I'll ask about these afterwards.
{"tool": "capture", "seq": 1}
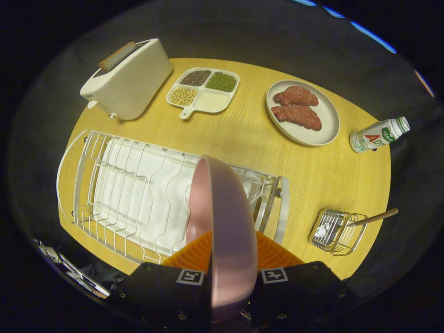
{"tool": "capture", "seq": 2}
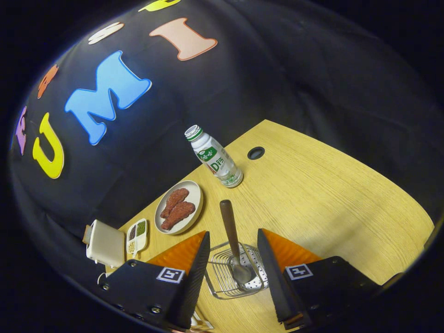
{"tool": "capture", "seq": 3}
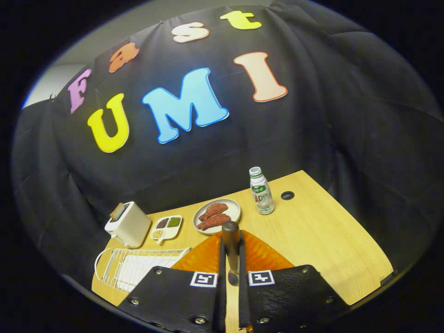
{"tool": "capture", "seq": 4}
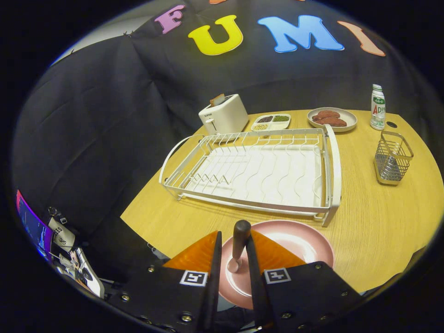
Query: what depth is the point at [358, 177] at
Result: 0.238 m
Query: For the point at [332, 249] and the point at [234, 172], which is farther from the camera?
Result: the point at [234, 172]
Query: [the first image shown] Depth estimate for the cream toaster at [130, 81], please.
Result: 0.215 m
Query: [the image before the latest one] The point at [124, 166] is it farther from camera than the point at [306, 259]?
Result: yes
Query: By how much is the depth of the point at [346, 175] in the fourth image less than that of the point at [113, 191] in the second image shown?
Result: 0.273 m
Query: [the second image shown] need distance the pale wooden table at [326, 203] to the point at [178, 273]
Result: 0.260 m
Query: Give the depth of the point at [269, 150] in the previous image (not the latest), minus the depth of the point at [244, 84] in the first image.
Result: 0.337 m
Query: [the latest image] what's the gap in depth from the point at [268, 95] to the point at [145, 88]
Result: 0.142 m
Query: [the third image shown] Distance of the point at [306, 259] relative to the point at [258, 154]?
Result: 0.534 m
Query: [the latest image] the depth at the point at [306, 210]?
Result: 0.198 m
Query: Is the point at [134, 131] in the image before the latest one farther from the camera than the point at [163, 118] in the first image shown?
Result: yes
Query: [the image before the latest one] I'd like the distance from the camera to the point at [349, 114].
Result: 0.455 m
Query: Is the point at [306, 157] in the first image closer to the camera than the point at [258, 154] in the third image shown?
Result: yes
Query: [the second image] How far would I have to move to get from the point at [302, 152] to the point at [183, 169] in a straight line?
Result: 0.439 m
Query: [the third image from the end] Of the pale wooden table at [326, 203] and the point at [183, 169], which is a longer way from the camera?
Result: the point at [183, 169]
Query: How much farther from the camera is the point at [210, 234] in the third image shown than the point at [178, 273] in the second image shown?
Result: 0.414 m
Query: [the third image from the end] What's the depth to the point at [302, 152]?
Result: 0.341 m
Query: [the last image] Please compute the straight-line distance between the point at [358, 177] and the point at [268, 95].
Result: 0.614 m
